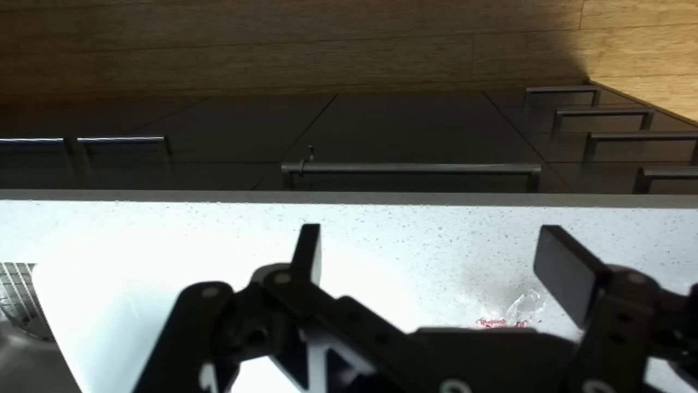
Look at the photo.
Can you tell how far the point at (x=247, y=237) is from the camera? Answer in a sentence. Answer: I'd estimate 0.500 m.
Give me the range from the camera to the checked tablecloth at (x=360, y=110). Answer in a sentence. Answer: The camera can't see the checked tablecloth from here.
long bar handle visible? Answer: yep
